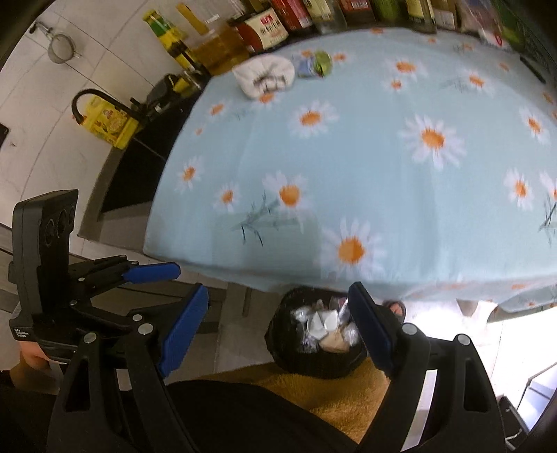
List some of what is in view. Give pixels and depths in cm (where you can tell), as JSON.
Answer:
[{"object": "orange mat", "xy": [313, 393]}, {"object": "yellow box", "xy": [108, 120], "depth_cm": 49.2}]

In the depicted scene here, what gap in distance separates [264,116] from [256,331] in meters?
1.072

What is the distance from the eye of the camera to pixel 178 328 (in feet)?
0.249

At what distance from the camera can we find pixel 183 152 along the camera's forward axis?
0.319 m

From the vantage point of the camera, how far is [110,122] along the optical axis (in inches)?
19.74

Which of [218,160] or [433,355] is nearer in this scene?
[433,355]

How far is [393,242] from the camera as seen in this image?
0.461 feet

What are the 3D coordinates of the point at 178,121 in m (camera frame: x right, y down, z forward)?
(-0.287, -0.322, 0.520)

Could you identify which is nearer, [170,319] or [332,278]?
[170,319]

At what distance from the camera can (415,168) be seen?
0.480ft

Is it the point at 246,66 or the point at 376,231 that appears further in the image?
the point at 246,66

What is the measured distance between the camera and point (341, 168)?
0.179 metres

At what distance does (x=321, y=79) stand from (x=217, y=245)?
25.2 centimetres

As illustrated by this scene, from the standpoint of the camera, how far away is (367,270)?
0.144 meters

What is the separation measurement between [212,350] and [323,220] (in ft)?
4.051

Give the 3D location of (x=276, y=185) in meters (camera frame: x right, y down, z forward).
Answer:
(0.000, -0.044, 0.205)

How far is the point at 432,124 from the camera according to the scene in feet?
0.480

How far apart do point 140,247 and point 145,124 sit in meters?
0.498
